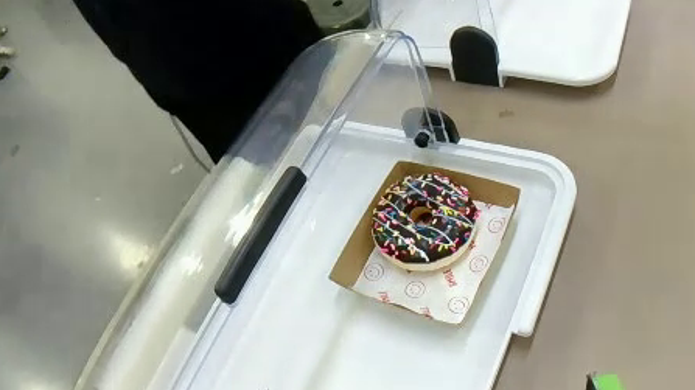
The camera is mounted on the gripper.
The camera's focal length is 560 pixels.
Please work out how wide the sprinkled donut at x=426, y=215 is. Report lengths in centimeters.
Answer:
Probably around 9.1 cm.
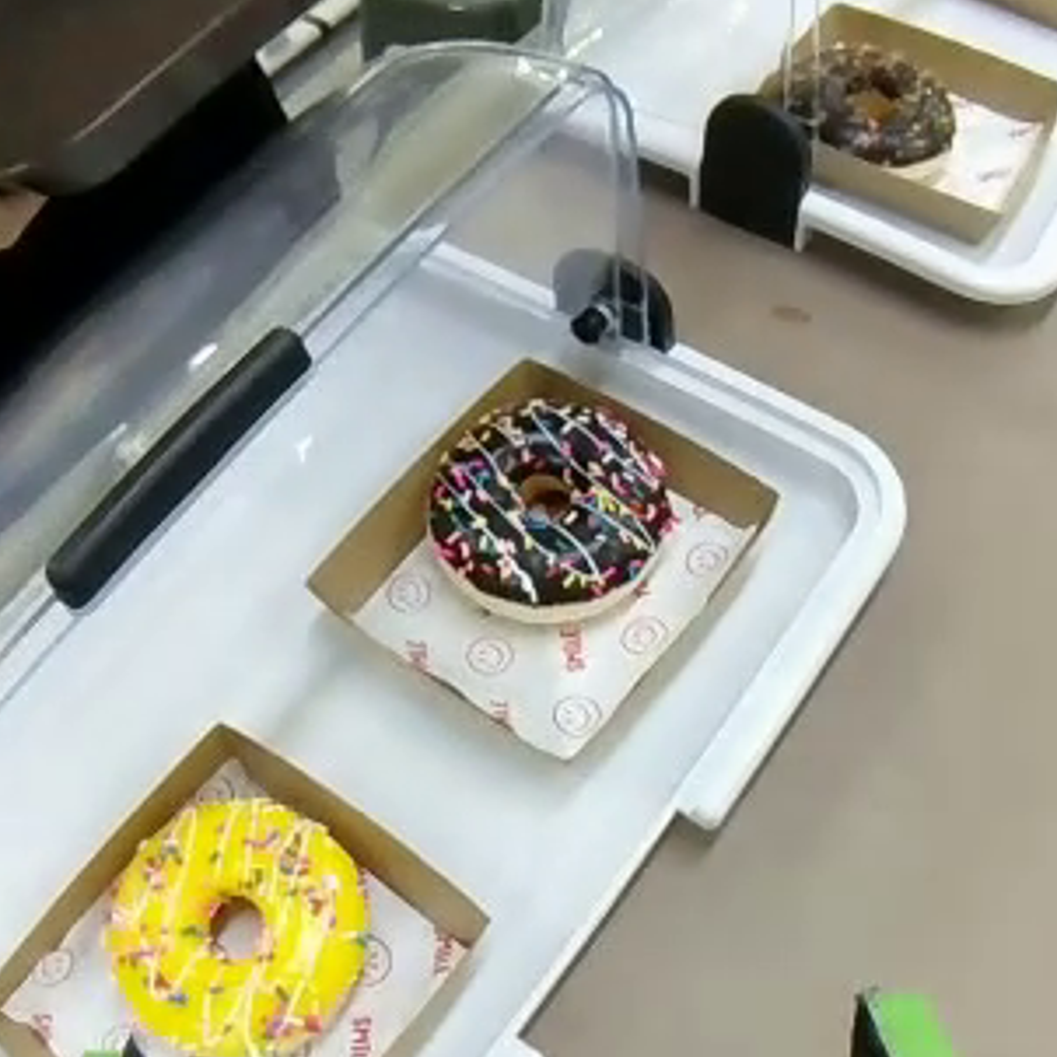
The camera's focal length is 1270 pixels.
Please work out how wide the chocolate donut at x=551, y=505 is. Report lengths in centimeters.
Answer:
Probably around 9.2 cm.
